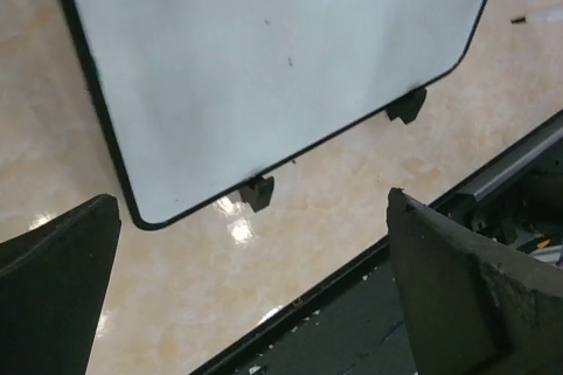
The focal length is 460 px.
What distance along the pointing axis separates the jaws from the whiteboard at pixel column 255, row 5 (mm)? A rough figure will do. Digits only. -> 107
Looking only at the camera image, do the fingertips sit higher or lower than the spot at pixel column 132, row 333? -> higher
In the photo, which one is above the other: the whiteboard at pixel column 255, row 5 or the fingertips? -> the whiteboard at pixel column 255, row 5
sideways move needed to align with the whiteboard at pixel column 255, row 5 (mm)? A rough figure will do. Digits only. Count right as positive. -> 2
